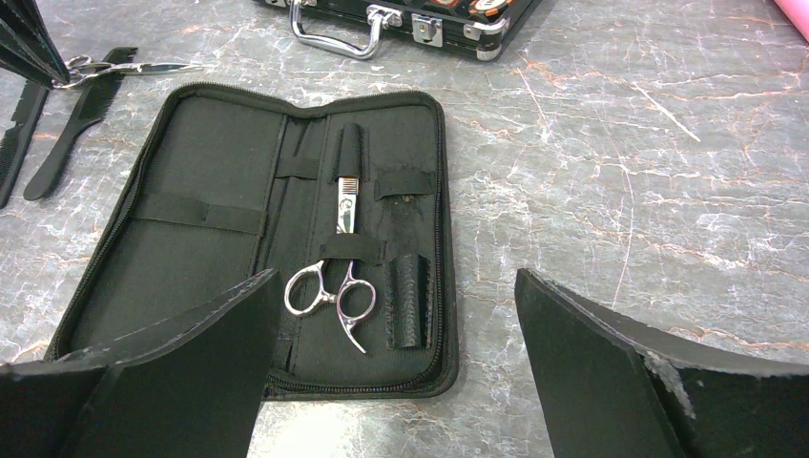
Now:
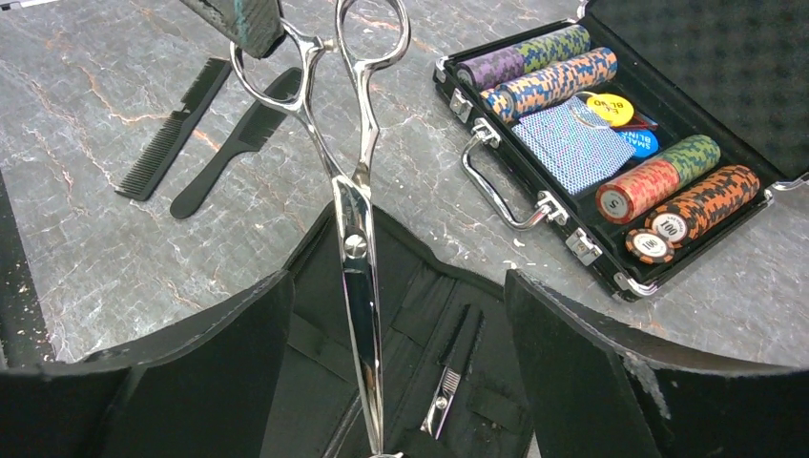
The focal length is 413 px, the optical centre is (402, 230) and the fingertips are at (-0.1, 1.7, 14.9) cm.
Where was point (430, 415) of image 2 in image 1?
[341, 219]
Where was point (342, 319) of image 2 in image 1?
[215, 187]
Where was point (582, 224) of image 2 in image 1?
[414, 9]
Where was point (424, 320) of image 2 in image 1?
[307, 158]
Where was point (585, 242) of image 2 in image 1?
[423, 21]
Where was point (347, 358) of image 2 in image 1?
[238, 215]
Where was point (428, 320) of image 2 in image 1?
[312, 157]
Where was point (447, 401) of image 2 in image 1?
[352, 201]
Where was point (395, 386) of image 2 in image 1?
[302, 219]
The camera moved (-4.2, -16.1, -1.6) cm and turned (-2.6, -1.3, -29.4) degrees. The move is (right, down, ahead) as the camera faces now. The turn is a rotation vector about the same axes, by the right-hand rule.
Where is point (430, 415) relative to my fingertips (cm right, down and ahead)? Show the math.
In image 1: (341, 219)
Lens distortion: small
With the camera's turn undone = (341, 219) rotated by (2.6, 1.3, 29.4) degrees = (368, 175)
Disparity in y = 175 - 415 = -240 px
Pixels from centre = 175 - 230 = -55 px
Depth = (focal length × move down - pixels from centre × move ahead) / disparity = (413 × (-16.1) - (-55) × (-1.6)) / (-240) = (-6649.3 - 88) / (-240) = -6737.3 / (-240) = 28.1 cm
Right of the camera = (x - centre x) × depth / focal length = (430 - 402) × 28.1 / 413 = 1.9 cm
Down from the camera = (y - centre y) × depth / focal length = (415 - 230) × 28.1 / 413 = 12.6 cm
Offset = (right, down, depth) - fingertips = (1.9, 12.6, 28.1) - (-0.1, 1.7, 14.9) = (2.0, 10.9, 13.2) cm
Between the fingers? no
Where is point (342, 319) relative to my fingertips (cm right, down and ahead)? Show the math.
In image 1: (215, 187)
Lens distortion: small
With the camera's turn undone = (215, 187) rotated by (2.6, 1.3, 29.4) degrees = (274, 85)
Disparity in y = 85 - 319 = -234 px
Pixels from centre = 85 - 230 = -145 px
Depth = (focal length × move down - pixels from centre × move ahead) / disparity = (413 × (-16.1) - (-145) × (-1.6)) / (-234) = (-6649.3 - 232) / (-234) = -6881.3 / (-234) = 29.4 cm
Right of the camera = (x - centre x) × depth / focal length = (342 - 402) × 29.4 / 413 = -4.3 cm
Down from the camera = (y - centre y) × depth / focal length = (319 - 230) × 29.4 / 413 = 6.3 cm
Offset = (right, down, depth) - fingertips = (-4.3, 6.3, 29.4) - (-0.1, 1.7, 14.9) = (-4.2, 4.6, 14.5) cm
Between the fingers? no
